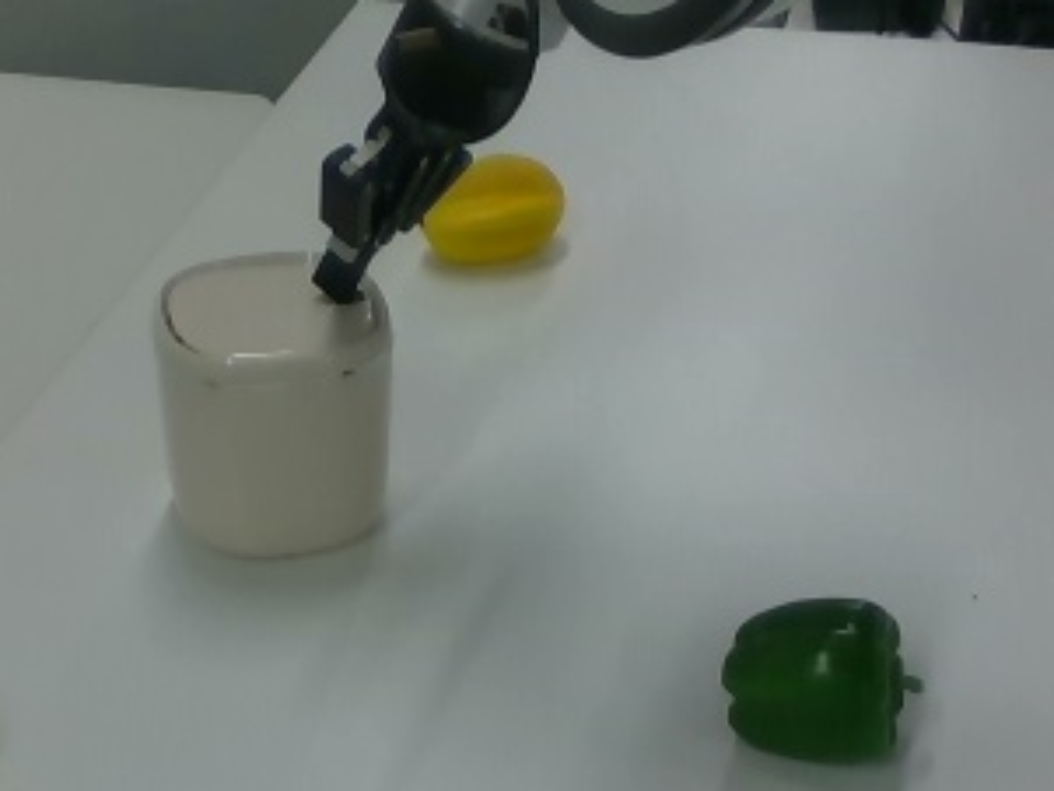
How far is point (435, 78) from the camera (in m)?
1.094
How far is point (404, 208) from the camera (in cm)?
116.0
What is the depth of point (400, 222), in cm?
118.4
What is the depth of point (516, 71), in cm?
109.6
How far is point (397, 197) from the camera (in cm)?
114.8
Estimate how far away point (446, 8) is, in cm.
108.6
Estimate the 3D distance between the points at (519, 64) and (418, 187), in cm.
9.6
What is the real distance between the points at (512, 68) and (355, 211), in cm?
10.9
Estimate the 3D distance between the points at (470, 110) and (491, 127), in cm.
2.2
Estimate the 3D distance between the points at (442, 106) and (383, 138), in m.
0.037
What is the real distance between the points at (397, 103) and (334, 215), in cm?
7.6
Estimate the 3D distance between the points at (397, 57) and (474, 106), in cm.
4.8
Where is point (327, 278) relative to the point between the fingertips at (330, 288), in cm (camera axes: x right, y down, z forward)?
-0.3, -0.4, -1.6
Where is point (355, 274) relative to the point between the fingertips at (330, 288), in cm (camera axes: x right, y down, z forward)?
1.3, -0.5, -1.9
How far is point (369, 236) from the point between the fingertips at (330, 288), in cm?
5.1
